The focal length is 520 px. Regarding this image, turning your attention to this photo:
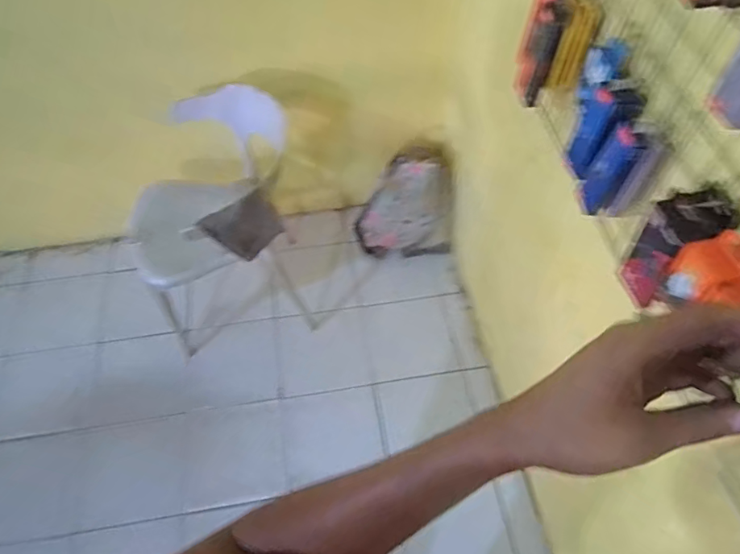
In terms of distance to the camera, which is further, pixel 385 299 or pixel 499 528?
pixel 385 299

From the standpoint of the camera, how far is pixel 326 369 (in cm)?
168.1

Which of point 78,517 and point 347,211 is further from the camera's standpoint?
point 347,211

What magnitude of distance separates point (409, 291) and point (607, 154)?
43.25 inches

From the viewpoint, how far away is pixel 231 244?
4.116ft

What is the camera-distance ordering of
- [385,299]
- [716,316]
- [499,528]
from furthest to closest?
[385,299], [499,528], [716,316]

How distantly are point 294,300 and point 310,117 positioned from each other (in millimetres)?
630

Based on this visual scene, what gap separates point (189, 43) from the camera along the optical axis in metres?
1.330

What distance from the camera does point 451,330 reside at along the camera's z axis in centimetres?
173.8

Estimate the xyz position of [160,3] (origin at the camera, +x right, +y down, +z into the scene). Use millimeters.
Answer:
(-478, -623, 1186)

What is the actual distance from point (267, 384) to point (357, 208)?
2.564 ft

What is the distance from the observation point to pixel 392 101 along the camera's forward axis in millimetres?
1896

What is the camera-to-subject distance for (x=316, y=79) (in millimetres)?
1710

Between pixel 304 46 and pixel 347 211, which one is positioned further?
pixel 347 211

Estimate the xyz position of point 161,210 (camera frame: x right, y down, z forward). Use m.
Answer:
(-0.641, -0.205, 1.603)

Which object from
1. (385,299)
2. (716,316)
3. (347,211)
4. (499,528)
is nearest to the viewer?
(716,316)

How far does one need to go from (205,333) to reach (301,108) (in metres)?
0.823

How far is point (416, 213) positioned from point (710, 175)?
1.194m

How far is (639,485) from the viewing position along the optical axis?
0.967 meters

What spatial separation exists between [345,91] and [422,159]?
0.374 m

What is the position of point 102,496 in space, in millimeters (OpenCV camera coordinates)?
(-786, 646, 1531)

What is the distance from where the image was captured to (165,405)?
1.669 meters

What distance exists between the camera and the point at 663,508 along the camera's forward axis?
36.37 inches
